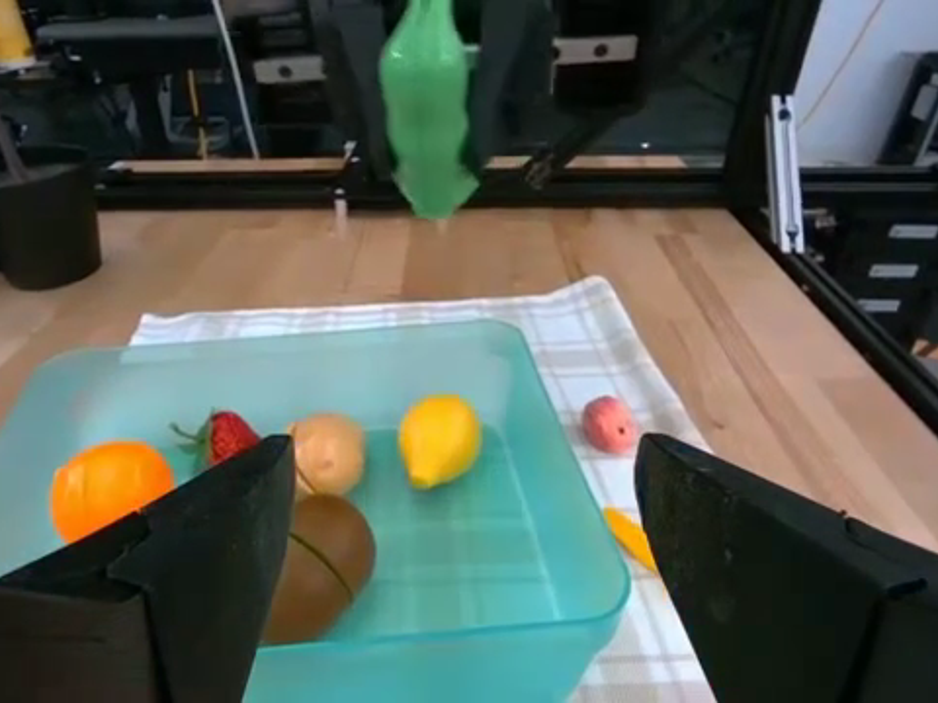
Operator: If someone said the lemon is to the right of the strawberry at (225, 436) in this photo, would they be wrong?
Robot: no
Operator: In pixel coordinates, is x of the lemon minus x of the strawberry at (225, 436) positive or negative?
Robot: positive
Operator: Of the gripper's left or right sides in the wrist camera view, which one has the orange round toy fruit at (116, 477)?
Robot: left
